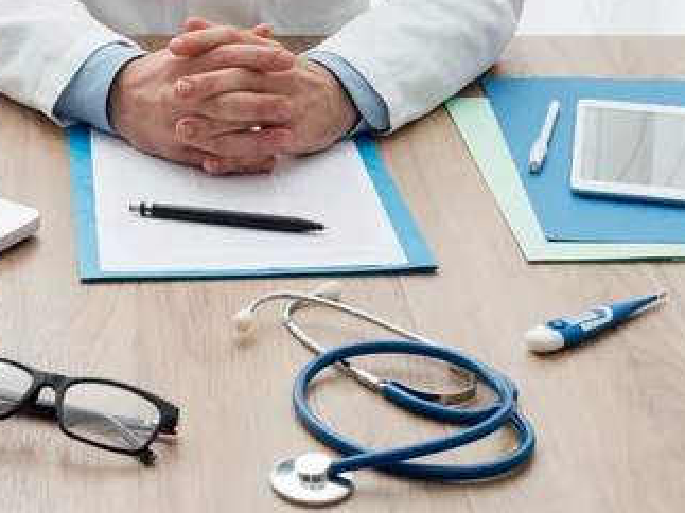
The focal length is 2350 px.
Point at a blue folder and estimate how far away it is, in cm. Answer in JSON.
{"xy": [370, 160], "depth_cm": 176.3}
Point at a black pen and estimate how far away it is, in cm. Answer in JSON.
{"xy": [225, 219], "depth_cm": 163.3}
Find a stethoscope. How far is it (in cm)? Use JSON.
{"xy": [416, 401], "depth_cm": 140.3}
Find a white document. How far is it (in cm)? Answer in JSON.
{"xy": [264, 193], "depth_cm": 170.0}
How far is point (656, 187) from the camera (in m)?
1.694
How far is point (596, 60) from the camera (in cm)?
197.7
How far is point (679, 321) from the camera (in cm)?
152.1
